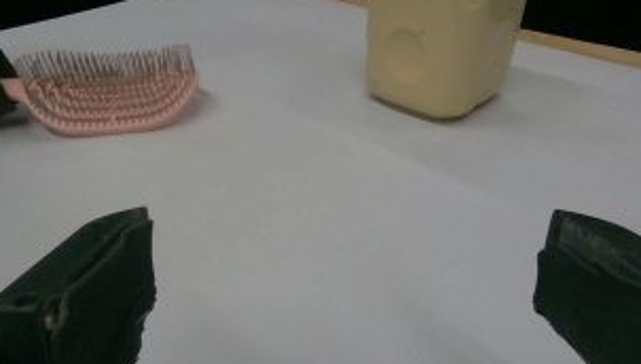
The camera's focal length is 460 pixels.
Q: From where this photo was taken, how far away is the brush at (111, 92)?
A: 33.0 centimetres.
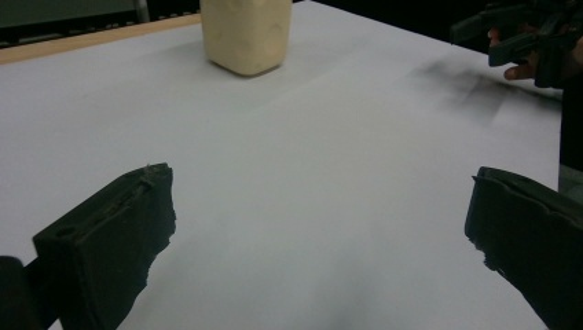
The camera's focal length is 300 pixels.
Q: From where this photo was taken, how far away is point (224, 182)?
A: 22.1 centimetres.
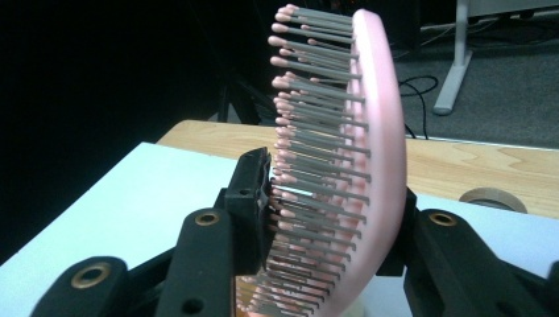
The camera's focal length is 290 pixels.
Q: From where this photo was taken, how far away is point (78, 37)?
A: 99.5 centimetres.
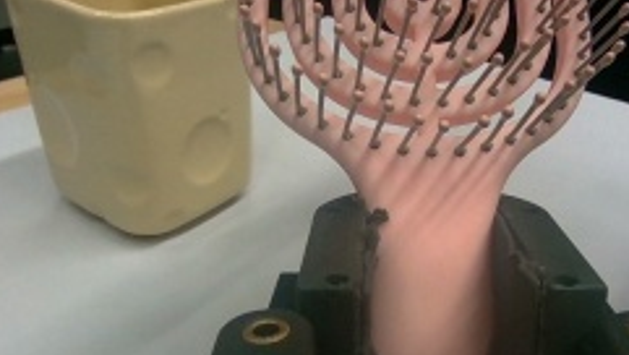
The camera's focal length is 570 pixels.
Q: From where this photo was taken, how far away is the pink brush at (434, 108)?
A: 9.7 centimetres.
